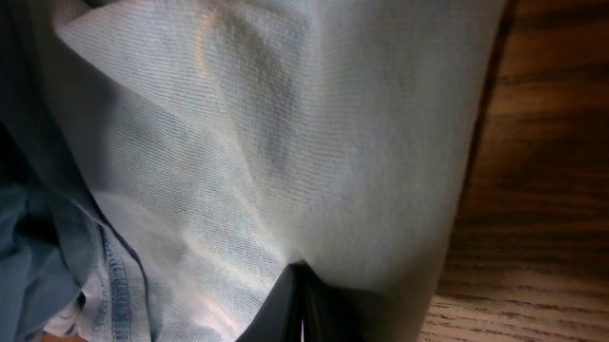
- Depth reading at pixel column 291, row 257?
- 0.096 m
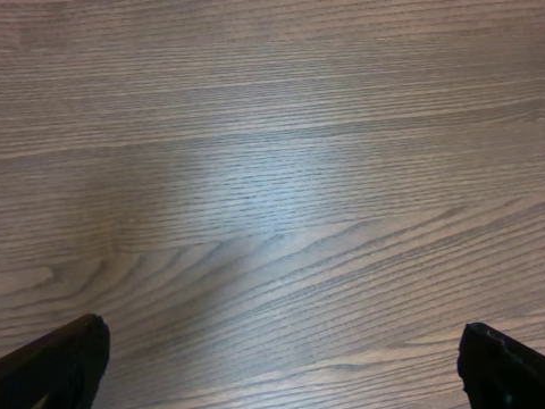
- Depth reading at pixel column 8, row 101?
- 0.292 m
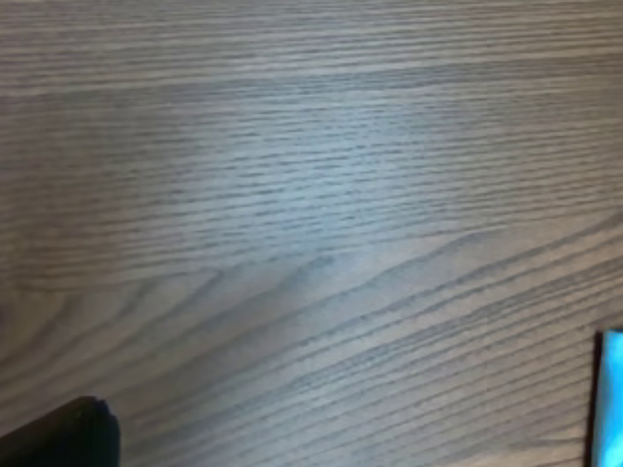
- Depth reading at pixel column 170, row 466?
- 0.318 m
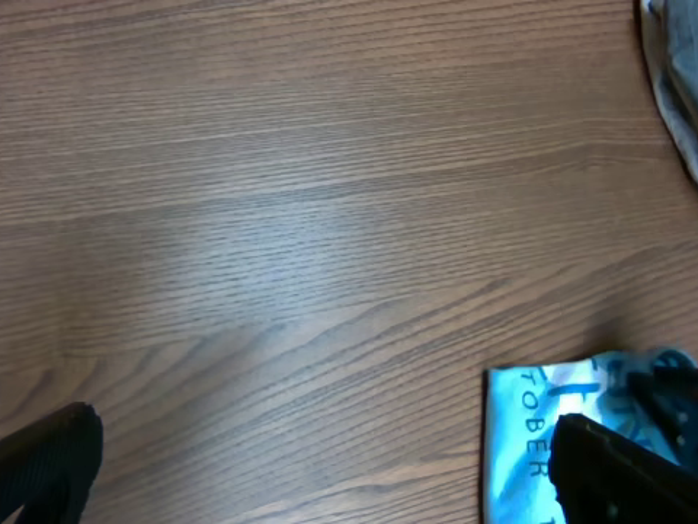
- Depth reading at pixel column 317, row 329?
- 0.336 m
